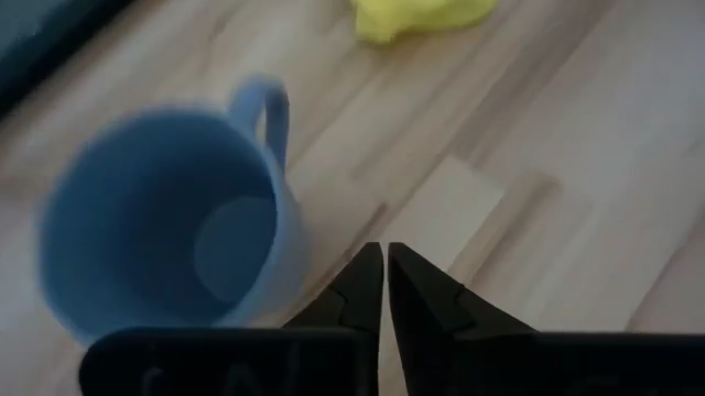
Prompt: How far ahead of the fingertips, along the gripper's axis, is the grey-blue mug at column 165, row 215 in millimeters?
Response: 68 mm.

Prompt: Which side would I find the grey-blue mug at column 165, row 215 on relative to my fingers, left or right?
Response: Left.

